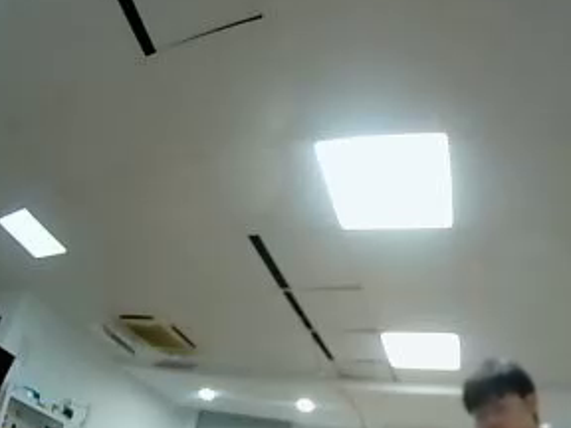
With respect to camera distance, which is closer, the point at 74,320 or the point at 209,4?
the point at 209,4

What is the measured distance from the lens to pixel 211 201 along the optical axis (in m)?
2.467

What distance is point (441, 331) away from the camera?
2934mm

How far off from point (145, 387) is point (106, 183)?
4.057m

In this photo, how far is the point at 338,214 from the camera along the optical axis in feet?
7.206

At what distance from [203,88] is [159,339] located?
3.228 metres

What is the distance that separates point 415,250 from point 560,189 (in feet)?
2.990

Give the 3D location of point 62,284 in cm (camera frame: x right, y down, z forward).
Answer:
(-233.2, 54.7, 386.9)

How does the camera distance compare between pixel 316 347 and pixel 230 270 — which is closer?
pixel 230 270

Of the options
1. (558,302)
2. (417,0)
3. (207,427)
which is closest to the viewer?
(417,0)

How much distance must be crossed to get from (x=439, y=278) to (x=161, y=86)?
195.7 cm

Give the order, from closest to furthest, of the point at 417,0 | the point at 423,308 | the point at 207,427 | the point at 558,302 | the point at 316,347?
the point at 417,0 < the point at 558,302 < the point at 423,308 < the point at 316,347 < the point at 207,427

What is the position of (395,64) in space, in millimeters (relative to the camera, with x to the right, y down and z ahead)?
(394, -611, 1567)

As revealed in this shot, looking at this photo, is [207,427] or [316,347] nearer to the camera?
[316,347]

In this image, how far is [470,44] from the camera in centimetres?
140.1

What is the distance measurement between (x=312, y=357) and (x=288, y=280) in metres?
1.255

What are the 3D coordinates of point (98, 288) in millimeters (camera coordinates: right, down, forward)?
(-1825, 586, 3725)

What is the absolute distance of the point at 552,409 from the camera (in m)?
3.315

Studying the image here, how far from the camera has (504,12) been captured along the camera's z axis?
1.261m

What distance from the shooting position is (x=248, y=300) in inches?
127.20

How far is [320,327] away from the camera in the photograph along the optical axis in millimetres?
3315

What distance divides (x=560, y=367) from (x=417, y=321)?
1488mm

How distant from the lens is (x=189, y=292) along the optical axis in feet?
11.040
